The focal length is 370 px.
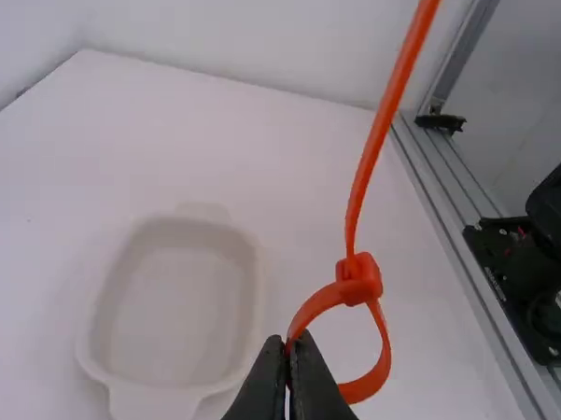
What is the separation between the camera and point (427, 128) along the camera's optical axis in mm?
779

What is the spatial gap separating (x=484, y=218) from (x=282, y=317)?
346mm

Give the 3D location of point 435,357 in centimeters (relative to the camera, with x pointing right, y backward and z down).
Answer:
(16.6, -38.0, 15.8)

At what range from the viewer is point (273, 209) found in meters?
0.51

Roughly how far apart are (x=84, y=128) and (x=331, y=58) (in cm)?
53.1

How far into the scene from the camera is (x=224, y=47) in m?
0.81

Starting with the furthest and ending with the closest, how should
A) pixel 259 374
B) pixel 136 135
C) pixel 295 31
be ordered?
pixel 295 31, pixel 136 135, pixel 259 374

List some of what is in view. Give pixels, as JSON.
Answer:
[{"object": "orange cable tie", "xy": [368, 169]}]

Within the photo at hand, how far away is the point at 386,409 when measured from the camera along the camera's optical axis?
0.33 m

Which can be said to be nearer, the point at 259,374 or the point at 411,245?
the point at 259,374

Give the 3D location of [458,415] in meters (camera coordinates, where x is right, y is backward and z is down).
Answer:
(0.170, -0.336, 0.196)

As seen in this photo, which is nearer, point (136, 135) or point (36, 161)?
point (36, 161)

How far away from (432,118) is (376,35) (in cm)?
21.5

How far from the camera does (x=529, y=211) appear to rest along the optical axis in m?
0.38

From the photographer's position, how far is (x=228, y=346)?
1.110 ft

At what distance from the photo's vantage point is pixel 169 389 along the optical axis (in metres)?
0.26

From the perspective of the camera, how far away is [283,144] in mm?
652

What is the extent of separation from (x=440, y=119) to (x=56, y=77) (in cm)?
74.9
